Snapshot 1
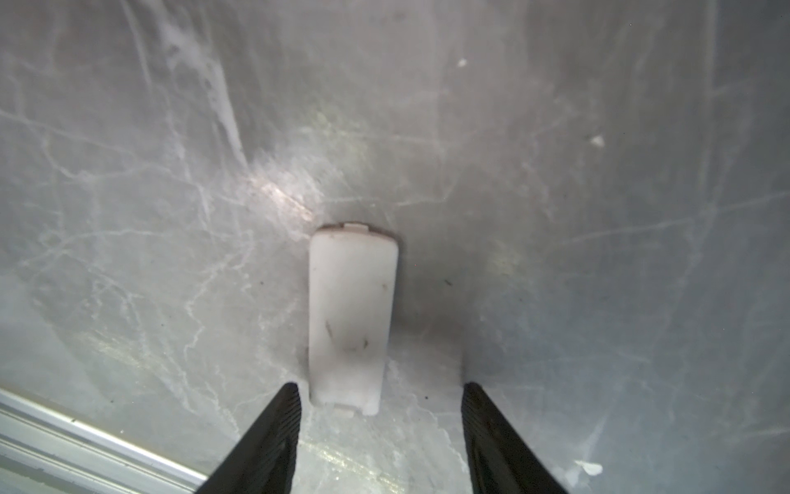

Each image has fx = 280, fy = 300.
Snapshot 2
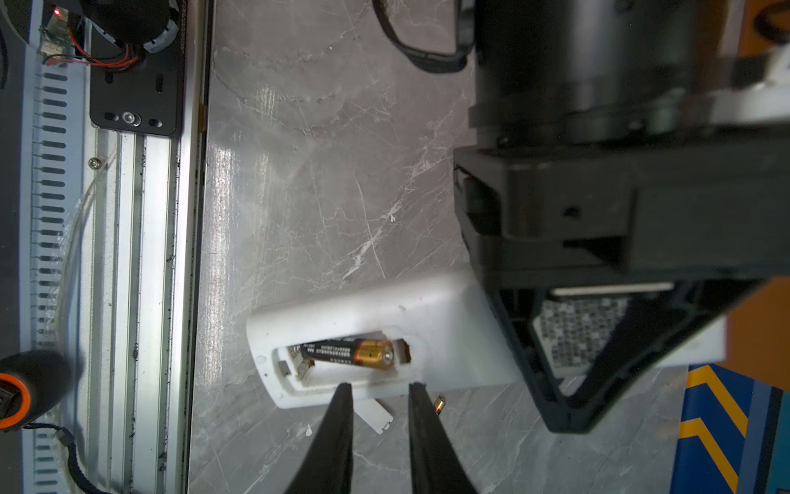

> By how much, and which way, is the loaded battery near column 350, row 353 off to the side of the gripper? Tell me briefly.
That's 1.3 centimeters left.
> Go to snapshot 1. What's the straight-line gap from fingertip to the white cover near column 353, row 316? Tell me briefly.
I estimate 3.2 centimeters.
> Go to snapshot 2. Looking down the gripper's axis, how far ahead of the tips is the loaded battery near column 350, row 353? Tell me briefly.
Around 1.9 centimeters to go.
